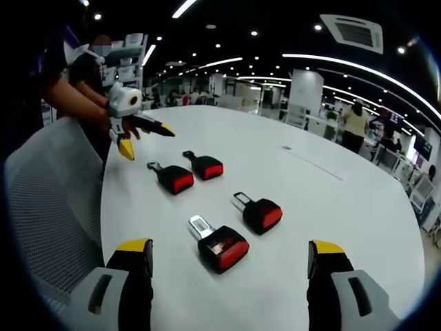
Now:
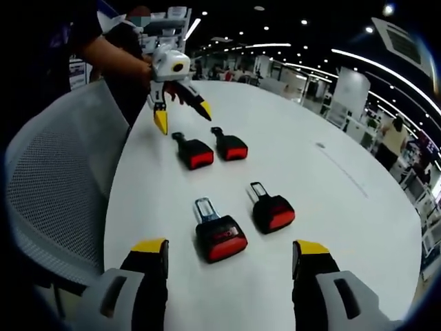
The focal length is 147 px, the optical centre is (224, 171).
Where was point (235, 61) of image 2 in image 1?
[190, 84]
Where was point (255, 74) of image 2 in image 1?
[211, 94]
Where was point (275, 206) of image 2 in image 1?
[263, 208]
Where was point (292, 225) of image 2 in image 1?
[282, 220]
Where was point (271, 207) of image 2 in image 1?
[259, 210]
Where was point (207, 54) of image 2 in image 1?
[162, 80]
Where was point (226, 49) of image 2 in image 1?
[180, 73]
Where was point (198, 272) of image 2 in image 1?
[210, 283]
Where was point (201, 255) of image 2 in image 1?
[209, 267]
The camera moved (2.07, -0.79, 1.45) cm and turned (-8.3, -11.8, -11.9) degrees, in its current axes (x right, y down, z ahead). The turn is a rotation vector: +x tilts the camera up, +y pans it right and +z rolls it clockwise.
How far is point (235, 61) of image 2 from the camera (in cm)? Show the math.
Match in image 1: (190, 84)
Lens distortion: too large to triangulate
Depth ≈ 499.3 cm
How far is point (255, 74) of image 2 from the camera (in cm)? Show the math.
Match in image 1: (211, 94)
Lens distortion: too large to triangulate
Depth ≈ 473.9 cm
